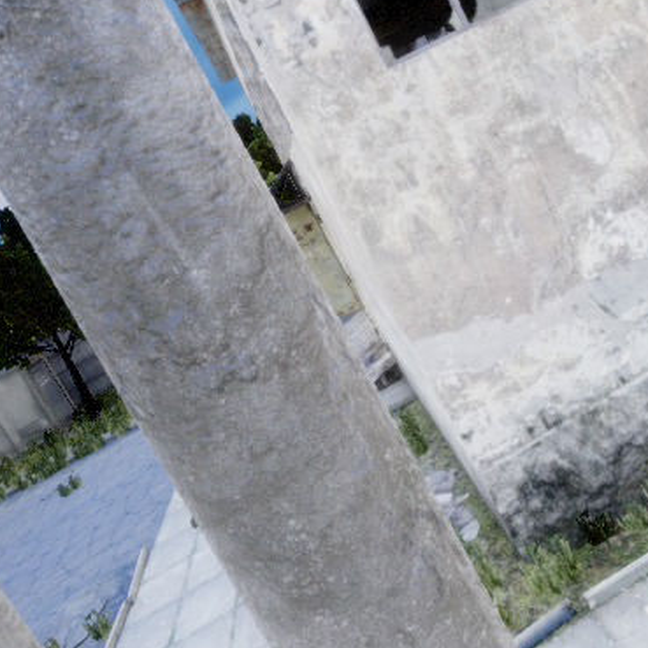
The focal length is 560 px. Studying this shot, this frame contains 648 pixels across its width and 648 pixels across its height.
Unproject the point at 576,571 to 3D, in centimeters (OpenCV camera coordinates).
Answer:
(263, 249, 606)

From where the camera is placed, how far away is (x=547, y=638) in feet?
18.6

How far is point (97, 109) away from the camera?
779 millimetres

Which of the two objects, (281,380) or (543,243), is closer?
(281,380)

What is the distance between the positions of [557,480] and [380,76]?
454 centimetres

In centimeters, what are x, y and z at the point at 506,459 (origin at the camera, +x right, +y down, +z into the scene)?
(191, 135, 597)

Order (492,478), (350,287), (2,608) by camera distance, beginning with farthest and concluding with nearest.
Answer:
(350,287) → (2,608) → (492,478)

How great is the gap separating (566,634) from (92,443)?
1844 cm

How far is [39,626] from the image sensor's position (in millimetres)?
11438

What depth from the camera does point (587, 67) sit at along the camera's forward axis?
506 centimetres

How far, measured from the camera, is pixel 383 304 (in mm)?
6715

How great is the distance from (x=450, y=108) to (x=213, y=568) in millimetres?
8180

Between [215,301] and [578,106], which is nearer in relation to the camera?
[215,301]

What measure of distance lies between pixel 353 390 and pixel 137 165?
0.49 meters

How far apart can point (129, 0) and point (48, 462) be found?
23674 mm

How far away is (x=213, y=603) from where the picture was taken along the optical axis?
30.0 feet

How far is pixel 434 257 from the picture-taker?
5.42 meters

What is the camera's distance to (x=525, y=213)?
5368 millimetres

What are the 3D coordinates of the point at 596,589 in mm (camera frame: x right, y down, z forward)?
(2611, 2464, 5598)

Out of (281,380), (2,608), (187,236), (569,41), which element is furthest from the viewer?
(2,608)

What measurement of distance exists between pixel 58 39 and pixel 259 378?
0.55 metres

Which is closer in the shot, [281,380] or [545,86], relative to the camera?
[281,380]

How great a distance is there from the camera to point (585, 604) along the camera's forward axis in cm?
570
